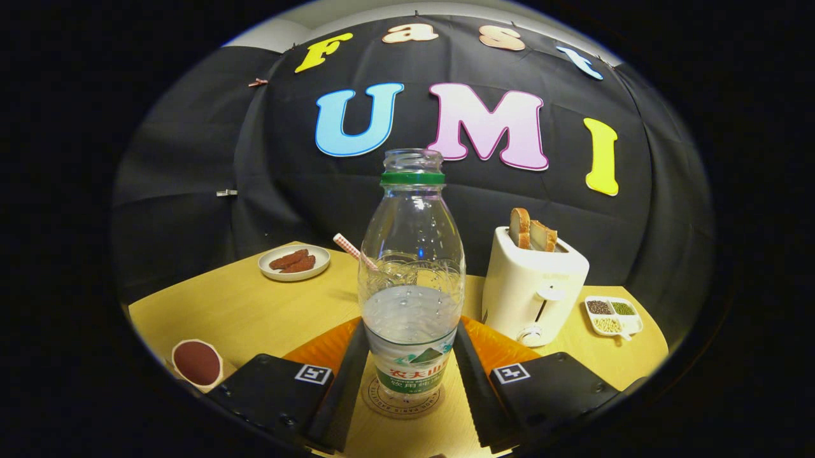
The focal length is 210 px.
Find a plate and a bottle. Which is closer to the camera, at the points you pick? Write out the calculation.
Plate: at (321, 253), depth ≈ 56.5 cm
Bottle: at (411, 275), depth ≈ 9.2 cm
Compare the depths: 9.2 < 56.5
Answer: bottle
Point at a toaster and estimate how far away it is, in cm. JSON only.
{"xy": [533, 284], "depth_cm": 20.4}
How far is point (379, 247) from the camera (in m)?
0.095
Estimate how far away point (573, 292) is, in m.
0.193
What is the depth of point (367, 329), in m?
0.110
